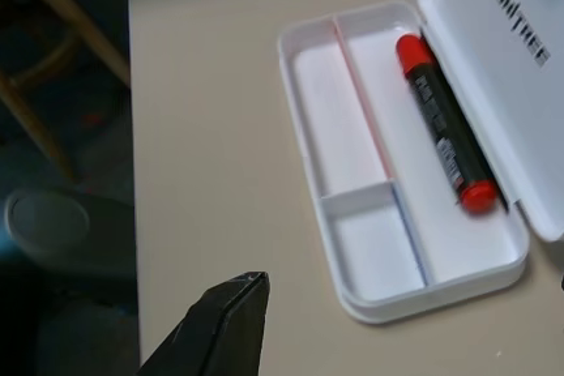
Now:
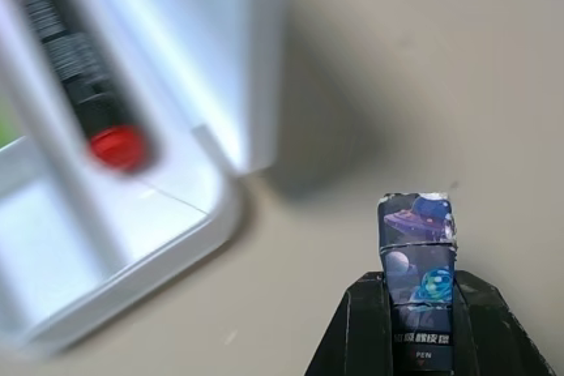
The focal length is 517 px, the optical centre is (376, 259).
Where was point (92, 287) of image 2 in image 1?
[413, 289]
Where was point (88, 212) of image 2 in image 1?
[418, 238]
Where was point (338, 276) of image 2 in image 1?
out of view
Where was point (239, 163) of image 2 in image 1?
[551, 233]
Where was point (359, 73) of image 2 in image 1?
out of view
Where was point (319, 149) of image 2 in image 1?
out of view
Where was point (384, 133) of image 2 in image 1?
out of view
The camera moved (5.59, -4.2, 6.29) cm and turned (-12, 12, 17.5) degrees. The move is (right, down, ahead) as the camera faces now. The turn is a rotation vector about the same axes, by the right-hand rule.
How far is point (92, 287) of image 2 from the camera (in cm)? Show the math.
In image 1: (413, 289)
Lens distortion: small
Corrected for the turn = (413, 289) rotated by (12, -12, -17.5) degrees = (296, 185)
Parallax in x = 296 - 92 = 204 px
Pixels from centre = 296 - 376 = -80 px
Depth = (focal length × move right - pixels from centre × move ahead) / parallax = (517 × 5.59 - (-80) × 6.29) / 204 = (2890.03 - (-503.2)) / 204 = 3393.23 / 204 = 16.6 cm
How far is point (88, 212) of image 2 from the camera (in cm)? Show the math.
In image 1: (418, 238)
Lens distortion: small
Corrected for the turn = (418, 238) rotated by (12, -12, -17.5) degrees = (285, 132)
Parallax in x = 285 - 88 = 197 px
Pixels from centre = 285 - 376 = -91 px
Depth = (focal length × move right - pixels from centre × move ahead) / parallax = (517 × 5.59 - (-91) × 6.29) / 197 = (2890.03 - (-572.39)) / 197 = 3462.42 / 197 = 17.6 cm
